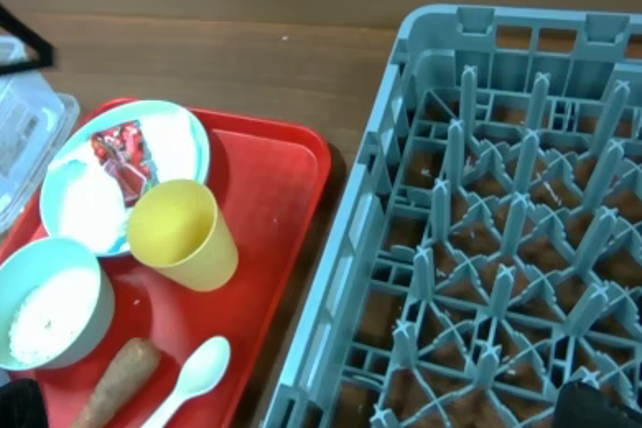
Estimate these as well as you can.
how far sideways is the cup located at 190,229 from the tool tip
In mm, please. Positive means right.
-93
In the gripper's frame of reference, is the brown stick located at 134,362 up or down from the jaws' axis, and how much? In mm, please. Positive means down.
212
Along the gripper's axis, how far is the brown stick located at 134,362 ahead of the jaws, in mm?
260
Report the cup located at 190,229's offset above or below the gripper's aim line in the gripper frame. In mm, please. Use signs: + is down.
128
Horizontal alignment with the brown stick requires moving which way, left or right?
left
